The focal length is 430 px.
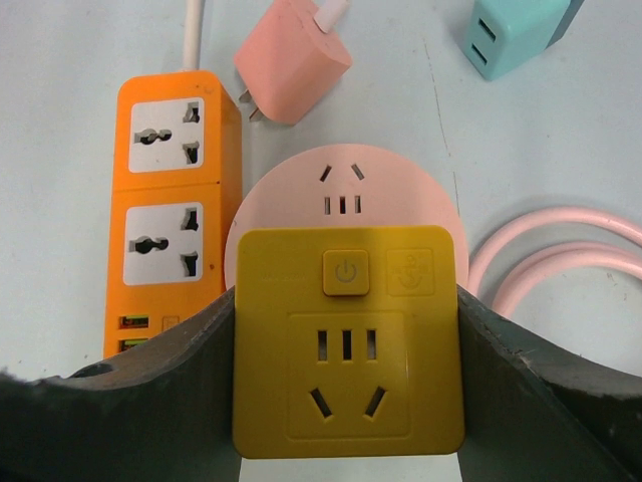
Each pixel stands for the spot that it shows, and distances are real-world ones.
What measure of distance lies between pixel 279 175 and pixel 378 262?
81 mm

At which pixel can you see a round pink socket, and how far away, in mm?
[346,186], 173 mm

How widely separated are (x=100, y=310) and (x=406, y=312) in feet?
0.521

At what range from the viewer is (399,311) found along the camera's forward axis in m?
0.109

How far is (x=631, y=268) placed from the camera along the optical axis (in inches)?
6.94

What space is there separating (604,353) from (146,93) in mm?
228

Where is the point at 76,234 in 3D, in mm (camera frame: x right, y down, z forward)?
(-118, -3, 216)

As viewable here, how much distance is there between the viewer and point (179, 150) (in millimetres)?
185

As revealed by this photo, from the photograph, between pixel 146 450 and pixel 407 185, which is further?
pixel 407 185

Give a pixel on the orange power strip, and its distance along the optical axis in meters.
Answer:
(173, 211), 0.180 meters

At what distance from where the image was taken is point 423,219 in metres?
0.168

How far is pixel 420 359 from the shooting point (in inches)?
4.21

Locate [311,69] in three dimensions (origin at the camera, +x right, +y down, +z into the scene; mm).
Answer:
(-4, -73, 185)

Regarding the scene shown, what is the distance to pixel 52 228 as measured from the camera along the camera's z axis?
21.8 cm

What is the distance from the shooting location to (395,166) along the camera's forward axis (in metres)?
0.174

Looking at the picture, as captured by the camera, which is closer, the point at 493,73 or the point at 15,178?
the point at 493,73

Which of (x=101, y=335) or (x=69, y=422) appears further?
(x=101, y=335)

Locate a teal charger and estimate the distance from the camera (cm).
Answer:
(514,30), 18.0 cm

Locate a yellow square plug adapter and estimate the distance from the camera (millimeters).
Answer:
[346, 341], 109 millimeters

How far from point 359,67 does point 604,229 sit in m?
0.139

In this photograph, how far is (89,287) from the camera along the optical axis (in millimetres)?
210

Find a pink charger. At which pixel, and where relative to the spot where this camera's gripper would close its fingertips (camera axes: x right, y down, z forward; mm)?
[292, 60], offset (-21, -94, 33)
